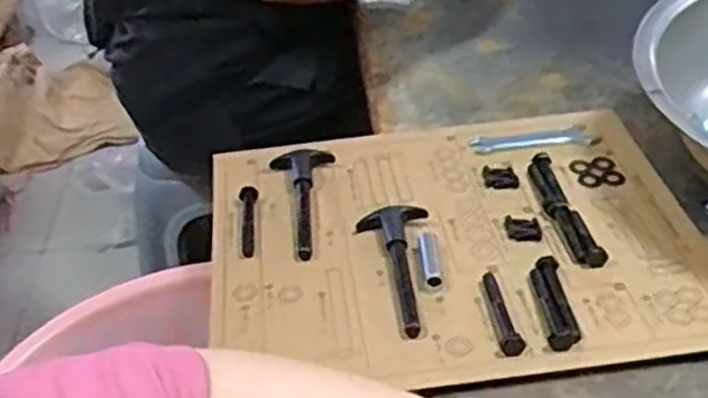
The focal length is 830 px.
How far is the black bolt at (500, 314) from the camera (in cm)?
57.3
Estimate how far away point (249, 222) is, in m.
0.66
